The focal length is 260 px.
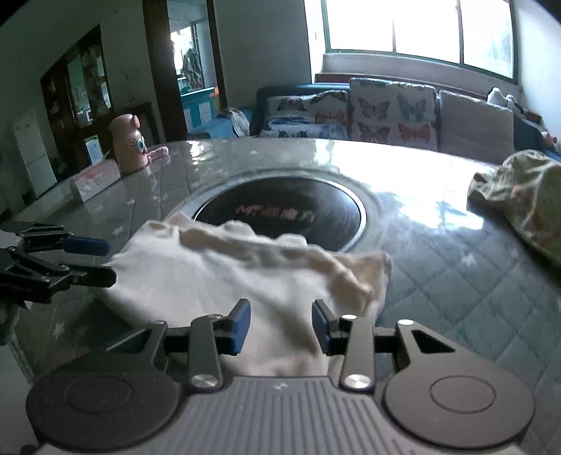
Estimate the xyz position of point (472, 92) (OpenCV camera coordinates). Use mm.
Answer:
(1735, -1360, 1580)

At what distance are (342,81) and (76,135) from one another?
360.6cm

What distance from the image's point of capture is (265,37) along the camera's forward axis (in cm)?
160.2

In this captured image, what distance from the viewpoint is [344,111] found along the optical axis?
160.0 cm

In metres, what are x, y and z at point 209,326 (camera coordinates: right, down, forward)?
(-0.025, 0.030, 0.086)

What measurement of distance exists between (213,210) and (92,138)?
4.06 m

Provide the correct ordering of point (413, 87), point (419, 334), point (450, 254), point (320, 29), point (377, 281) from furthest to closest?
1. point (320, 29)
2. point (413, 87)
3. point (450, 254)
4. point (377, 281)
5. point (419, 334)

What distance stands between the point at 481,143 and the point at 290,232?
1.76m

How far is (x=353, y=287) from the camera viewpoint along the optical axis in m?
0.20

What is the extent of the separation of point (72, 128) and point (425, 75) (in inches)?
179.16

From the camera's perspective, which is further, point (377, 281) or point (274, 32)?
point (274, 32)

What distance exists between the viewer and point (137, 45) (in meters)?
1.85

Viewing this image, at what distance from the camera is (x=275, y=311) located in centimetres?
19.4

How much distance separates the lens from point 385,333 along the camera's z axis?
0.277 ft

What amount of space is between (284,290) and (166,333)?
134 millimetres

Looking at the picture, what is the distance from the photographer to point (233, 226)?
301mm

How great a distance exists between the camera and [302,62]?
1671mm

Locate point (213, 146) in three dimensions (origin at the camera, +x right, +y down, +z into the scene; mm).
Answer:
(-177, -253, 640)

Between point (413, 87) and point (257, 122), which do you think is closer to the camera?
point (413, 87)

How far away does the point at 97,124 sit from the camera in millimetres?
2436

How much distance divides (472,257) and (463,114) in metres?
1.68

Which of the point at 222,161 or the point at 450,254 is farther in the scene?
the point at 222,161

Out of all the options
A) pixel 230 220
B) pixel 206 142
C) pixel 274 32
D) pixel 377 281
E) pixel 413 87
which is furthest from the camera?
pixel 274 32
